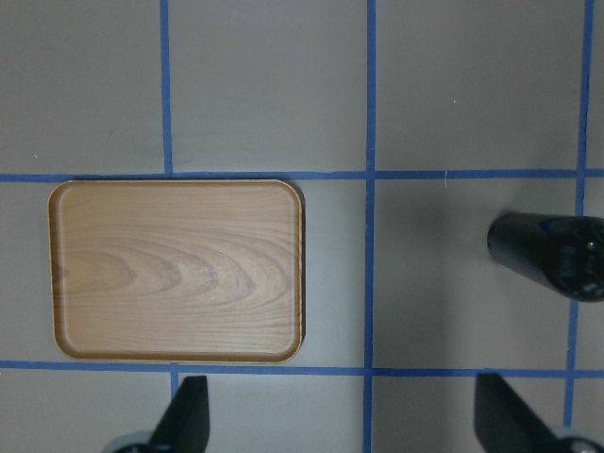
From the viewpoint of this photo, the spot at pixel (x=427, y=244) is 51.9 centimeters away.
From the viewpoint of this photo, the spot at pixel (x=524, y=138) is 50.3 centimeters away.
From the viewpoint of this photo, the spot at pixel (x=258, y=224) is 52.6 centimeters away.
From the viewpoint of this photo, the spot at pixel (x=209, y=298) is 53.7 centimeters away.
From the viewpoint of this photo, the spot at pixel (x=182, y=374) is 54.8 centimeters away.
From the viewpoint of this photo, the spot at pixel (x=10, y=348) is 55.7 centimeters away.
